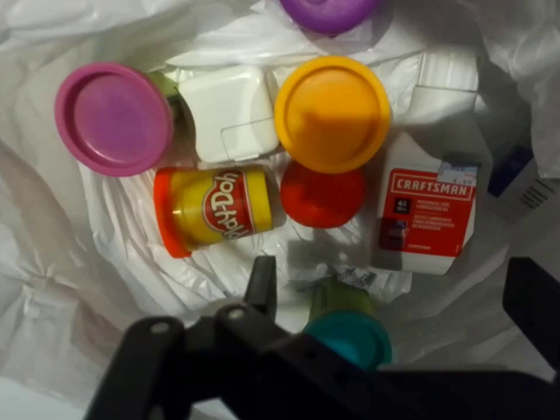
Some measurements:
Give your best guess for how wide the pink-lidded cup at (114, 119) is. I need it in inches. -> 2.0 inches.
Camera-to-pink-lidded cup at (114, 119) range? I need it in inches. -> 7.5 inches.
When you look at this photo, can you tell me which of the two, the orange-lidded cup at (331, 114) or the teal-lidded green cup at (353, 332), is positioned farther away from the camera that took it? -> The teal-lidded green cup.
